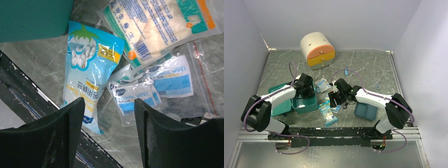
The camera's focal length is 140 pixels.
gripper lateral delta to the blue cotton-swab bag at (x=89, y=66) (metres): left: 0.030
gripper lateral delta to the white dressing packet at (x=157, y=24) (metres): right: 0.046
the white dressing packet at (x=157, y=24) forward offset from the fingertips along the gripper's pointing direction (metres): 0.050
fingertip plane to the blue cotton-swab bag at (x=89, y=66) (metres): 0.050
